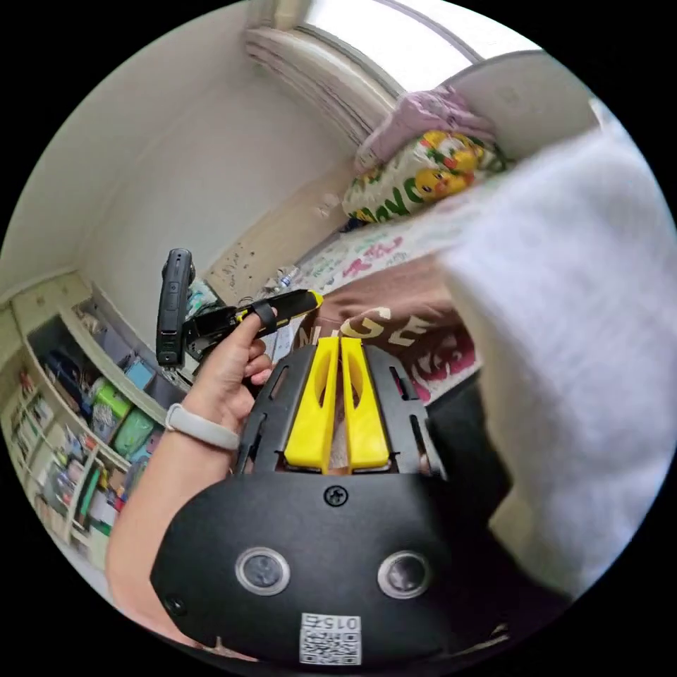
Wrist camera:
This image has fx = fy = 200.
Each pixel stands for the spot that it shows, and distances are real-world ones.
Q: Checking: how far is the point at 310,222 from the point at 267,216?
A: 44 cm
Q: Checking: how far is the point at 301,202 from the point at 310,247?
A: 50 cm
Q: Checking: how far is the point at 459,190 from the point at 399,428?
A: 90 cm
Q: Estimate depth: the point at 310,222.
A: 175 cm
Q: Is the point at 459,190 in excess of 23 cm from the lens?
A: yes
